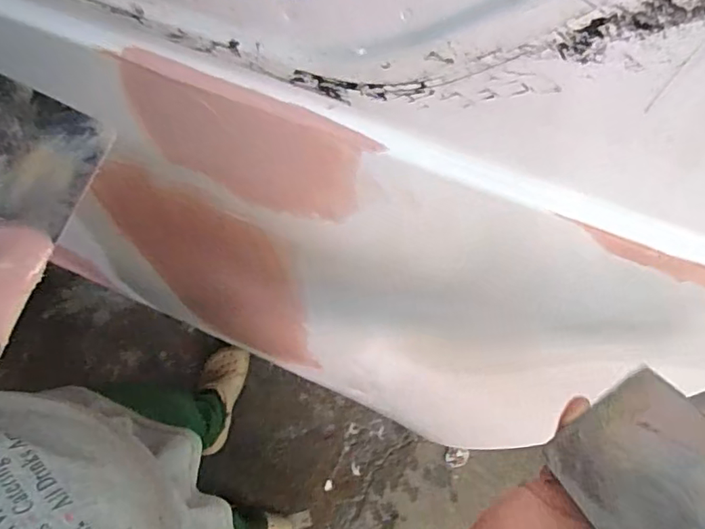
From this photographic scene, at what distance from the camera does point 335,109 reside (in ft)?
1.18

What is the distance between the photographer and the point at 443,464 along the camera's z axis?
1376 mm

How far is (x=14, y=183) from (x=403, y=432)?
1258mm

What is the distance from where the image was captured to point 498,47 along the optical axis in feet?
0.92

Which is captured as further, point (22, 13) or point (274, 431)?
point (274, 431)

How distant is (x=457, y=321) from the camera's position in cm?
47.5

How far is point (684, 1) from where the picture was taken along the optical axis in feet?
0.76

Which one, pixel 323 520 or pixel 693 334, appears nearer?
pixel 693 334

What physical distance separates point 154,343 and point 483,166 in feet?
4.57

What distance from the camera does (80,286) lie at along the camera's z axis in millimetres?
1598

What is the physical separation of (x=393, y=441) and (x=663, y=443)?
44.85 inches

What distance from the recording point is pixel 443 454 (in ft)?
4.55

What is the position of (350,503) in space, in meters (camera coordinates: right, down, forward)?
(-0.004, 0.616, 1.356)

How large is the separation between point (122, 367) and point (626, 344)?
4.675 ft

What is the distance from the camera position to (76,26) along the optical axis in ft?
1.32

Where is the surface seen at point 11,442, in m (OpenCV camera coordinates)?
(-0.220, 0.116, 0.354)

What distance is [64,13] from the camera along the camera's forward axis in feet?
1.32

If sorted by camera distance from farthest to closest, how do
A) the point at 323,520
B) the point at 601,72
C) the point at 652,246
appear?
the point at 323,520 > the point at 652,246 > the point at 601,72

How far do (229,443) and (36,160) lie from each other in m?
1.26

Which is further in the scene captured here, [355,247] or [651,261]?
[355,247]

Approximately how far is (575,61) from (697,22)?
53 millimetres

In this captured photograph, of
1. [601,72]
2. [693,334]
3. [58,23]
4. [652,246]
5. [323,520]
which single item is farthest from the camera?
[323,520]

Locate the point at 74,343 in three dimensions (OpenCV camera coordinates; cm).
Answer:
(-78.0, 22.4, 154.8)
